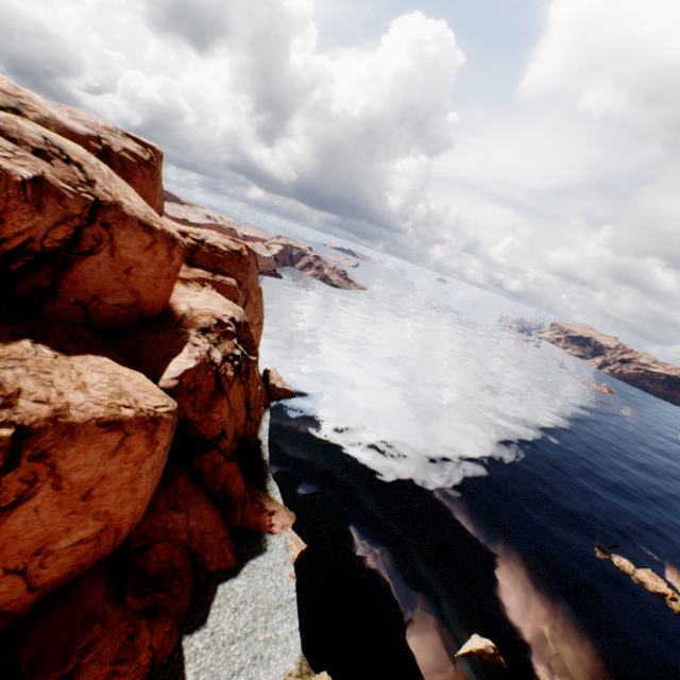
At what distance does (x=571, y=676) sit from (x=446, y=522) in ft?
48.0

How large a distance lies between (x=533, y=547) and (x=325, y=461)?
85.9 feet

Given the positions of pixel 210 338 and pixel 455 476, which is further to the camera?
pixel 455 476

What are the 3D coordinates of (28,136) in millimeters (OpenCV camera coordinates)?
(-19075, -12446, 20797)

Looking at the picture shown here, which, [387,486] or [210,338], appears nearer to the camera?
[210,338]

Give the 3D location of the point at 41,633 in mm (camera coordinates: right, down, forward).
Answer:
(-15011, 14797, 17125)

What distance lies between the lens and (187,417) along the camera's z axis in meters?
26.1

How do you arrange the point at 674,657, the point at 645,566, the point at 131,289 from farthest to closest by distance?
1. the point at 645,566
2. the point at 674,657
3. the point at 131,289

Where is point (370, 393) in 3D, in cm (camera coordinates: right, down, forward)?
(564, 999, 6331)

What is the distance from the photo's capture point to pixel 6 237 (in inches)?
745

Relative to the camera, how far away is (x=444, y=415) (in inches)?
2542

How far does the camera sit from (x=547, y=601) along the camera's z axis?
110ft

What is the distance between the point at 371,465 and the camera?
44.0 m

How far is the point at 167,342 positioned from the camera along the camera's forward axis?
2747 centimetres

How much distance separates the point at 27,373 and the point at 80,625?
1317 centimetres

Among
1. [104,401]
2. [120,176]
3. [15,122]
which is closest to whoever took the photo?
[104,401]

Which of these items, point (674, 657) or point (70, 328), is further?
point (674, 657)

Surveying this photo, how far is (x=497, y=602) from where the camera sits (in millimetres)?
31594

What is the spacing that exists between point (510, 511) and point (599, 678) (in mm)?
17259

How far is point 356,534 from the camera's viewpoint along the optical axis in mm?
33531

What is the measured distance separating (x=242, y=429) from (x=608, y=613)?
41.6 meters

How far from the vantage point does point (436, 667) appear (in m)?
25.0

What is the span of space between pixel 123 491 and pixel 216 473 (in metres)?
9.77
